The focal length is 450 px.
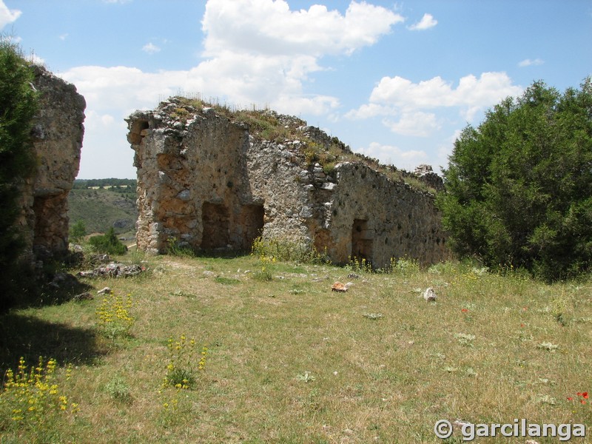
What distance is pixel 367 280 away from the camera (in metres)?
11.7

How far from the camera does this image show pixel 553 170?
10.6m

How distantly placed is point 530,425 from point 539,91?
1232 centimetres

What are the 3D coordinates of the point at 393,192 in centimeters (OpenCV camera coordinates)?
(381, -114, 1766)

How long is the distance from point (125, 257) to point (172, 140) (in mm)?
3932

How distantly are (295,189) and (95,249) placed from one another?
20.4 ft

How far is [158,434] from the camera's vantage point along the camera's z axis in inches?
164

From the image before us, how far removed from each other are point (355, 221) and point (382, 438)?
1256 cm

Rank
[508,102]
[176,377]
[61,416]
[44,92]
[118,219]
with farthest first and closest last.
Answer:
[118,219] → [508,102] → [44,92] → [176,377] → [61,416]

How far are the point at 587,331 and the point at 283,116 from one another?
44.6 feet

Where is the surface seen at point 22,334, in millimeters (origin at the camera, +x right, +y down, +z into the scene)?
(-3824, 1568, 6305)

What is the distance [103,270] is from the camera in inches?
404

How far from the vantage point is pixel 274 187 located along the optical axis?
15312mm

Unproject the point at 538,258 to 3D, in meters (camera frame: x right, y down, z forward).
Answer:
(5.97, 0.90, 11.10)

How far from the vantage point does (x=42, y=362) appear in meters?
5.32

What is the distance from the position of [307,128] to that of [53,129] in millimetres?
9263

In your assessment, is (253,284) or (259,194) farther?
(259,194)

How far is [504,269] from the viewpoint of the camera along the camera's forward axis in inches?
453

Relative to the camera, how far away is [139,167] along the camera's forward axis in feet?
49.1

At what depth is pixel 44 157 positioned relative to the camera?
10.6 meters

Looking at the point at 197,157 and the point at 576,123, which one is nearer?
the point at 576,123

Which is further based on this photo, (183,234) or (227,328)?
(183,234)

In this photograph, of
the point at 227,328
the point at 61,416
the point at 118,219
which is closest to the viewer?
the point at 61,416
